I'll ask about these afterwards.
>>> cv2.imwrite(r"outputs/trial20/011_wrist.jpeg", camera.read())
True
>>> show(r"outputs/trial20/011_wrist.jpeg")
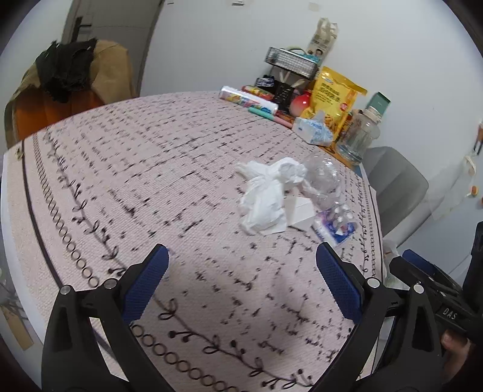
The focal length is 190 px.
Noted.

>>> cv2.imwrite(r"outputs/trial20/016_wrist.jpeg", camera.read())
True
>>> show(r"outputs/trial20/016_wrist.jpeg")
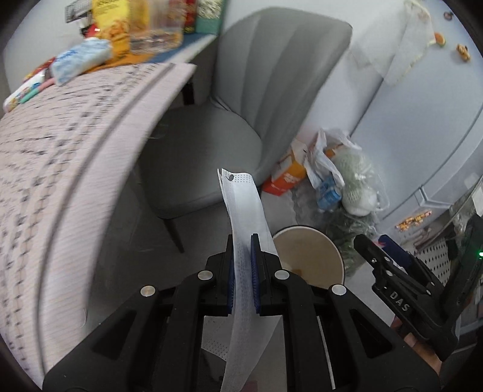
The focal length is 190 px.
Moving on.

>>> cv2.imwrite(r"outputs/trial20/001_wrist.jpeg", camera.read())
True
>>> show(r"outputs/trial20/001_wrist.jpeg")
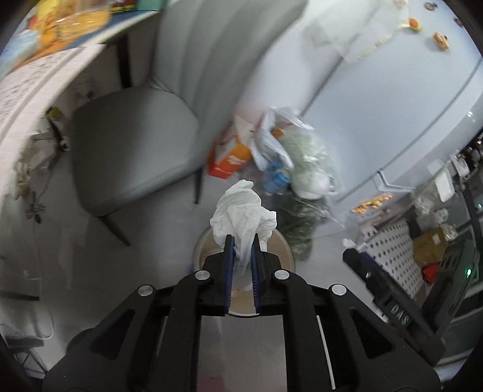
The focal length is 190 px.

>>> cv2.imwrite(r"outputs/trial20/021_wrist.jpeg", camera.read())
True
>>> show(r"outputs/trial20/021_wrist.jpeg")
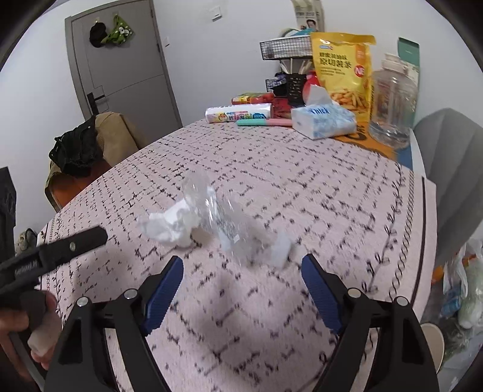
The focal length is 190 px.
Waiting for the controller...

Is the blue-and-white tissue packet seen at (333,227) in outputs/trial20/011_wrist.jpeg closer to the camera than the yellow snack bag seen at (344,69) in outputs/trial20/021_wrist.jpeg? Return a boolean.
true
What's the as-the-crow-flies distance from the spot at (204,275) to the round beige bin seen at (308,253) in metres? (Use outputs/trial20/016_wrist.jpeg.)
around 0.532 meters
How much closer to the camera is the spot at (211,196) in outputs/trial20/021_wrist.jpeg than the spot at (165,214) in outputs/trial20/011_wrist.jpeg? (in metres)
0.043 meters
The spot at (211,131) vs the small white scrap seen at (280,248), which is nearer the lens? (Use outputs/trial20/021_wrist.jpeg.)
the small white scrap seen at (280,248)
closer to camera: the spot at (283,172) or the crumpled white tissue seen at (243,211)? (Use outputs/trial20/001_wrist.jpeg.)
the crumpled white tissue seen at (243,211)
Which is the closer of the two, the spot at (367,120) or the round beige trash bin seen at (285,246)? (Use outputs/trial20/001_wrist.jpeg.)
the round beige trash bin seen at (285,246)
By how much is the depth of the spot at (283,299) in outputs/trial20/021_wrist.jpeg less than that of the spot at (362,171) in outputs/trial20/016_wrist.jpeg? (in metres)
0.456 meters
